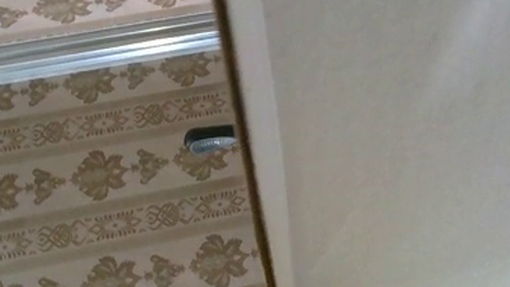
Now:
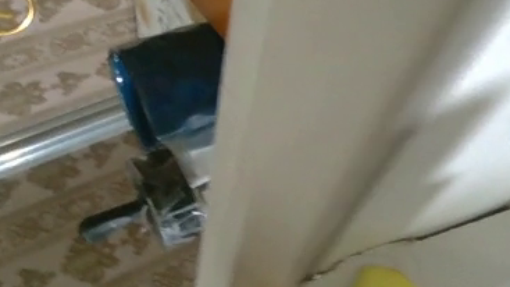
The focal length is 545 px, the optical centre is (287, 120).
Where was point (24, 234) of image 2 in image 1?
[148, 118]
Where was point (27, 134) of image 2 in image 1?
[168, 25]
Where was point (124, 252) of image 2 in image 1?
[232, 158]
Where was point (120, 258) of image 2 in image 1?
[227, 162]
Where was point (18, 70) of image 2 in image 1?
out of view
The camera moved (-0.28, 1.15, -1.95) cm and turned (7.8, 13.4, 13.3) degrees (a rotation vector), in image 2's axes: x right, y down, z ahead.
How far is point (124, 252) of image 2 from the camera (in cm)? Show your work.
Match in image 1: (232, 158)
Lens distortion: small
With the camera's turn undone = (232, 158) rotated by (-7.8, -13.4, -13.3) degrees = (116, 265)
Parallax in y = 265 - 252 = 13 px
Pixels from centre = 265 - 120 = 145 px
Depth = (focal length · move down - pixels from centre · move ahead) / parallax = (545 · 1.15 - 145 · (-1.95)) / 13 = (626.75 - (-282.75)) / 13 = 909.5 / 13 = 70.0 cm
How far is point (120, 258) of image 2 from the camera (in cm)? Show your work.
Match in image 1: (227, 162)
Lens distortion: small
With the camera's turn undone = (227, 162) rotated by (-7.8, -13.4, -13.3) degrees = (112, 271)
Parallax in y = 271 - 258 = 13 px
Pixels from centre = 271 - 120 = 151 px
Depth = (focal length · move down - pixels from centre · move ahead) / parallax = (545 · 1.15 - 151 · (-1.95)) / 13 = (626.75 - (-294.45)) / 13 = 921.2 / 13 = 70.9 cm
